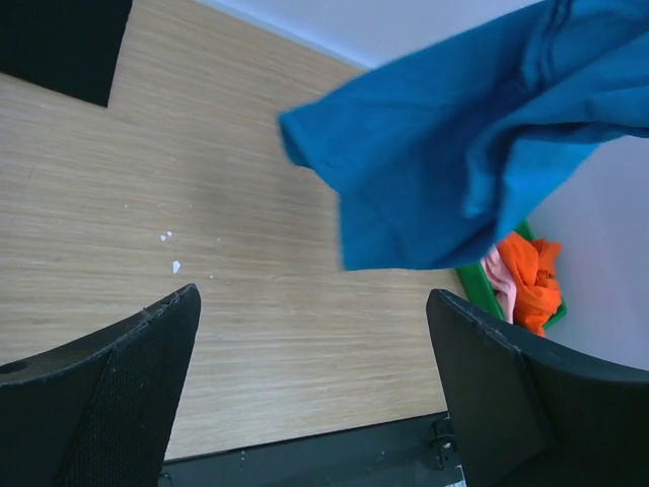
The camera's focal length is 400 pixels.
Input: So which is further, the point at (629, 152) or the point at (597, 449)?
A) the point at (629, 152)
B) the point at (597, 449)
Output: A) the point at (629, 152)
Input: Is the point at (510, 344) in front of the point at (552, 259), as seen from the camera?
A) Yes
B) No
Output: A) Yes
Input: Which one is closer up, the point at (93, 288) or the point at (196, 98)?
A) the point at (196, 98)
B) the point at (93, 288)
Output: B) the point at (93, 288)
Input: At what distance from the camera does the point at (234, 297) appear?
A) 35 cm
B) 54 cm
Output: B) 54 cm
